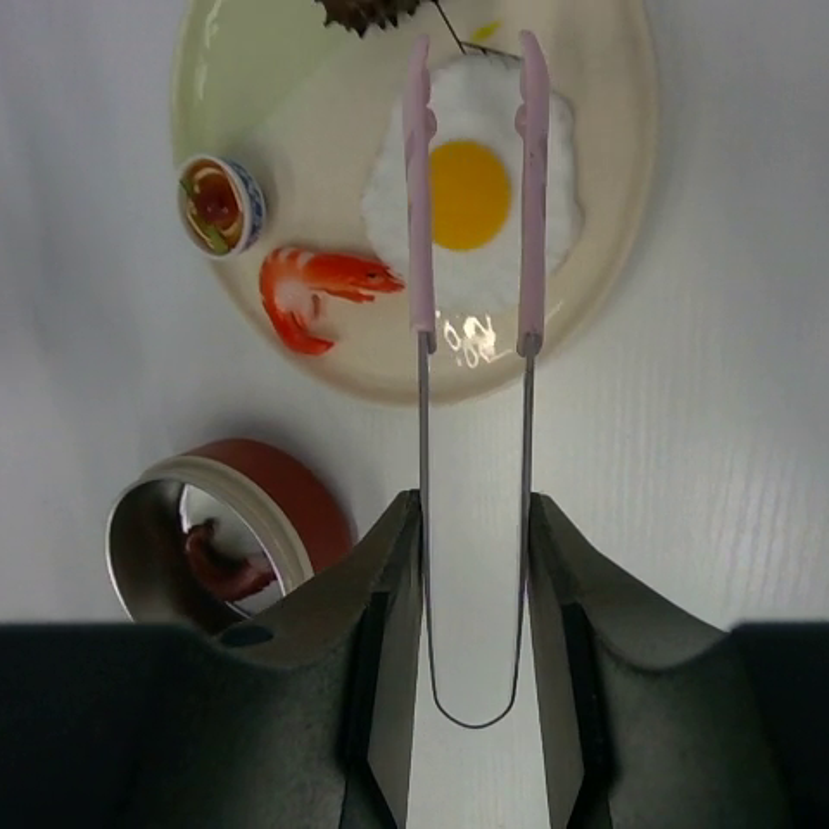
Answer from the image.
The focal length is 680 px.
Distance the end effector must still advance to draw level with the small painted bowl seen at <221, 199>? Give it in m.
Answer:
0.168 m.
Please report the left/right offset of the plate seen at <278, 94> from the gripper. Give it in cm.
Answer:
Left: 8.2 cm.
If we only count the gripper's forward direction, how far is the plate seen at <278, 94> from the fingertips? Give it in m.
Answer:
0.202 m.
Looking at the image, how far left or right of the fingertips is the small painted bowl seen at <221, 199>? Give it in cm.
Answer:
Left: 10.6 cm.
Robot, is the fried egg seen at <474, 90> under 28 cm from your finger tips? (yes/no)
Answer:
Yes.
